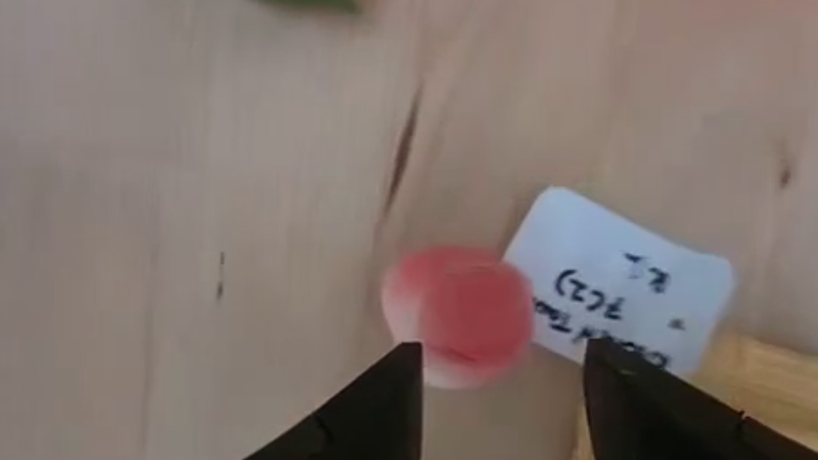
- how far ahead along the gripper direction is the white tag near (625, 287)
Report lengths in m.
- 0.01 m.
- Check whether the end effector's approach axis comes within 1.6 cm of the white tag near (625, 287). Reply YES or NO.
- NO.
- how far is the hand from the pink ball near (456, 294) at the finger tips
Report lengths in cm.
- 2 cm.
